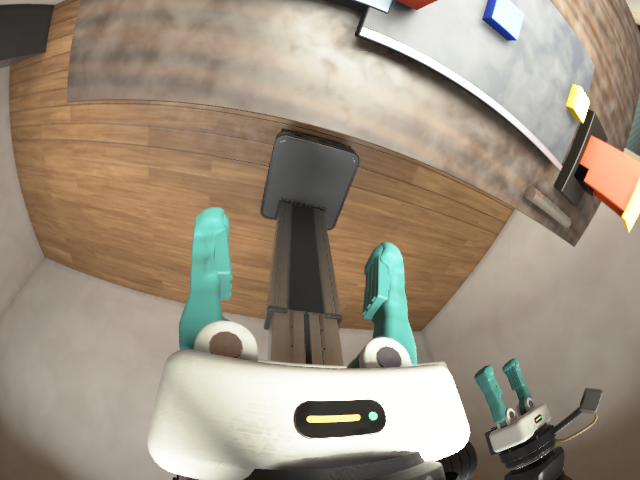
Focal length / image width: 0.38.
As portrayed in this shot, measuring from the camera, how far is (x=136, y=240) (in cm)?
151.3

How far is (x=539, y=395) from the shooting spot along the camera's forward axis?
0.949 meters

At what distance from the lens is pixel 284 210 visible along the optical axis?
110.8cm

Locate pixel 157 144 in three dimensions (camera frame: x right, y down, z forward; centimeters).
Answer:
(-96.2, -56.5, 113.6)

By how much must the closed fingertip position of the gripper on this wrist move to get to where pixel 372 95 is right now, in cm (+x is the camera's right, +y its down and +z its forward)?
(6.5, -15.5, 10.1)

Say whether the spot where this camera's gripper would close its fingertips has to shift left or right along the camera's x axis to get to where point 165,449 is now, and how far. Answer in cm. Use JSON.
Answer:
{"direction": "left", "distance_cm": 1.6}

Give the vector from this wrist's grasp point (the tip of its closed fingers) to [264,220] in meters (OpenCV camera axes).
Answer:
(-0.345, -0.125, 1.394)

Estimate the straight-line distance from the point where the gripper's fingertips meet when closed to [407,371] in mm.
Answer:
84

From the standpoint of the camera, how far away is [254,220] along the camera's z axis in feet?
4.957

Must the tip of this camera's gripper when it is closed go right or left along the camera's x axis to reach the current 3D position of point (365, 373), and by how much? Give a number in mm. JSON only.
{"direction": "right", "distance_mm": 20}

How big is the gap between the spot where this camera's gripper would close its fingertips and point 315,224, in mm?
955

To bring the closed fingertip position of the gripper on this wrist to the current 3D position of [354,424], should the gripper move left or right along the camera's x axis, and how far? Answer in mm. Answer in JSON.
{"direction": "right", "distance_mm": 16}

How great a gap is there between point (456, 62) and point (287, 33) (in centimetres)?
17.6

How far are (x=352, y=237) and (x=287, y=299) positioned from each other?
1.027m

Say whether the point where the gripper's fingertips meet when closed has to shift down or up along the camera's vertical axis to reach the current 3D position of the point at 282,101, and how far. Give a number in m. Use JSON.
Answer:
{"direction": "up", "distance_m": 0.145}

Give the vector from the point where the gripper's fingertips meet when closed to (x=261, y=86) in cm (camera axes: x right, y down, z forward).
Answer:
(-5.1, -15.9, 8.8)

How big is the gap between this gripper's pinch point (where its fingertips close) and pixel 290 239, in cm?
81.5

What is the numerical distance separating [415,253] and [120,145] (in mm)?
2234

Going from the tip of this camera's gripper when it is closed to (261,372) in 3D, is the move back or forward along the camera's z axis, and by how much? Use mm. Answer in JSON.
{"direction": "back", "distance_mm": 80}

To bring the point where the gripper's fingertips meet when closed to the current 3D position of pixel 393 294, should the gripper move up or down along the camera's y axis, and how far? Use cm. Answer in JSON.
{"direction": "down", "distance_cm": 2.2}
